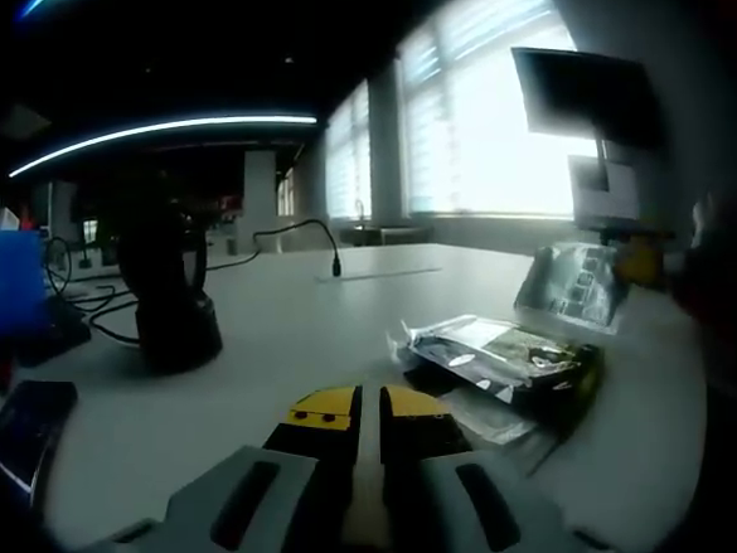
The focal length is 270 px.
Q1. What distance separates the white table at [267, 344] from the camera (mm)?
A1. 230 mm

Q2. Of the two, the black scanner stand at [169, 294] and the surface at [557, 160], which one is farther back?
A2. the surface at [557, 160]

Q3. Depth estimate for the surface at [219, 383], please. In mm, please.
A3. 159 mm

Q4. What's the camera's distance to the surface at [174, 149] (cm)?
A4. 334.3 cm

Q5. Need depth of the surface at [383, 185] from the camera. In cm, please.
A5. 253.5 cm

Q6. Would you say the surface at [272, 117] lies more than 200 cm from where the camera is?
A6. yep

